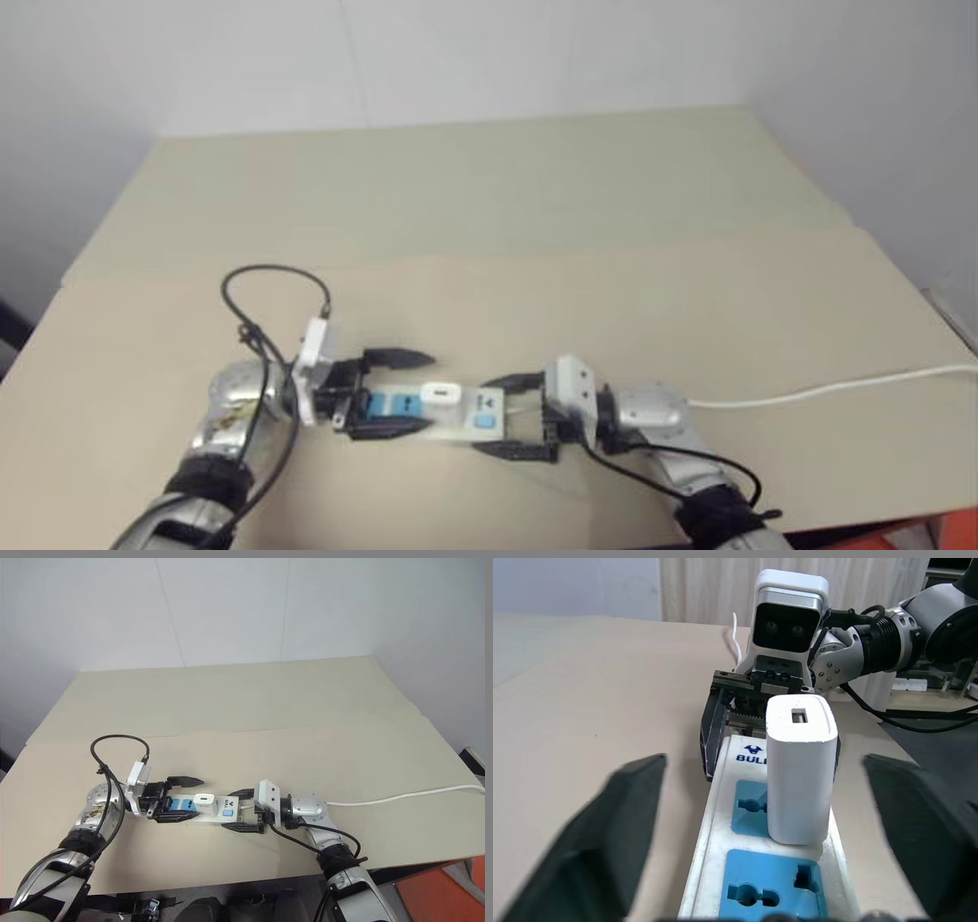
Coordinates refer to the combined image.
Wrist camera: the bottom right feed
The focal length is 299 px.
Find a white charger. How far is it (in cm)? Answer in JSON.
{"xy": [800, 767], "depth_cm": 10.0}
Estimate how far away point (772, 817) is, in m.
0.114
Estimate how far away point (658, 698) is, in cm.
30.0
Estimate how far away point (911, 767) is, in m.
0.081
